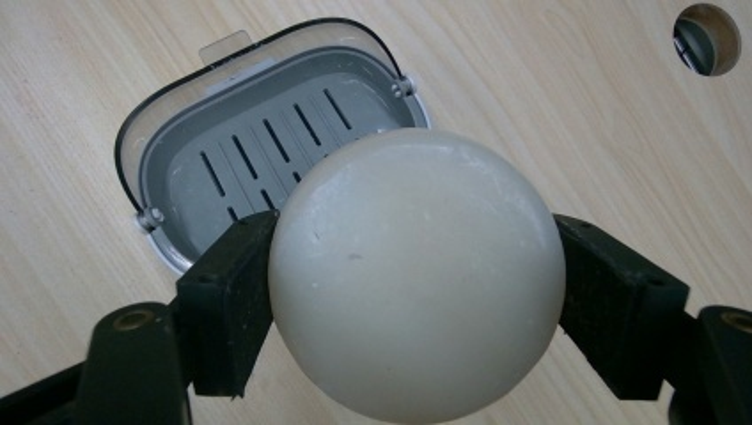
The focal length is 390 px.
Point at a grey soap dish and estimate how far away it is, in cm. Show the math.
Location: (227, 135)
Edges: (130, 198), (384, 46)
Apparent span = √((384 - 130)² + (198 - 46)²) = 296 px
Actual span ≈ 12.6 cm
Distance from the camera = focal length × actual span / apparent span = 390 × 12.6 / 296 = 16.6 cm
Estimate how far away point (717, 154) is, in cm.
24.3
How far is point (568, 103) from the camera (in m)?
0.233
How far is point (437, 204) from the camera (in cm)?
7.5
